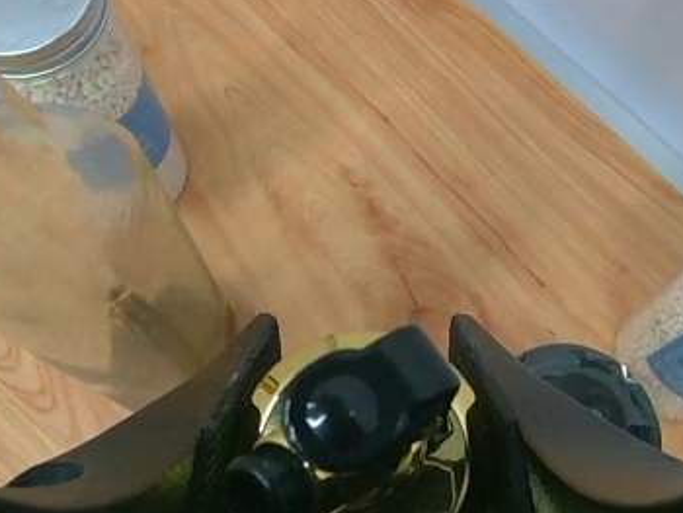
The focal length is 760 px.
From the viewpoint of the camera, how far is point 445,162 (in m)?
0.411

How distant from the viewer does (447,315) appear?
0.380 meters

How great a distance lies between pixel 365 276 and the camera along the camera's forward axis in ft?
1.276

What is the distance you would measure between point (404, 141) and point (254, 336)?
0.298 metres

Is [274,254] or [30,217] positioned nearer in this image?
[30,217]

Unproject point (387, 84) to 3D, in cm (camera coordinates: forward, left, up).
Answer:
(43.0, -2.7, 9.8)

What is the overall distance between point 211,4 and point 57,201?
299mm

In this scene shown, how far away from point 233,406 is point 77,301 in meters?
0.125

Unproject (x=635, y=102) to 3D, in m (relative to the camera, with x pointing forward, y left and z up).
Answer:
(0.426, -0.169, 0.089)

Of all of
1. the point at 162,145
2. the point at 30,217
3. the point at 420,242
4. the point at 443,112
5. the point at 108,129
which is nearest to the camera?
the point at 30,217

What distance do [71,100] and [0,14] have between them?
40mm

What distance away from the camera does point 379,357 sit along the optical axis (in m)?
0.098

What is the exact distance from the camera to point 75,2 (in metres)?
0.271

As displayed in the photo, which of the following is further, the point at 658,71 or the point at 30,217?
the point at 658,71

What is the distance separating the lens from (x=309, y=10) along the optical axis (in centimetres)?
45.0

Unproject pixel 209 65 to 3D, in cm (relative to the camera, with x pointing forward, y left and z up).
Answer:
(43.8, 7.6, 11.1)

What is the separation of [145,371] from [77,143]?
4.54 inches

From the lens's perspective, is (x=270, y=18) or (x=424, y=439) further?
(x=270, y=18)

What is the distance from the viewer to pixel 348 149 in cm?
41.6

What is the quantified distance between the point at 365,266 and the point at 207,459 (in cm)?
30.9

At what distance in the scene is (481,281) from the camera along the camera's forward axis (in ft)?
1.267

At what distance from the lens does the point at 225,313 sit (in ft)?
1.185

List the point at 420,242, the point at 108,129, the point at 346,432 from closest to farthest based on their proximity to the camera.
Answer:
the point at 346,432 < the point at 108,129 < the point at 420,242
